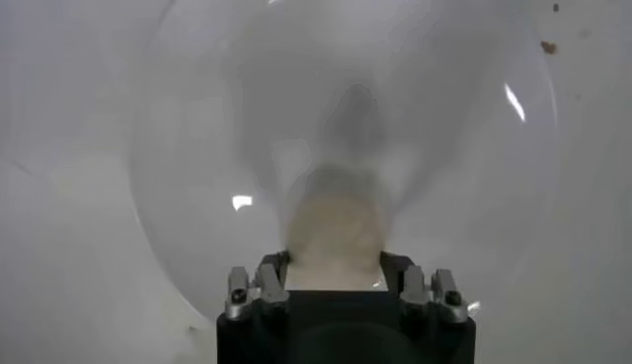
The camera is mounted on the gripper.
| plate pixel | (198, 119) |
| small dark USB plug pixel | Not in view. |
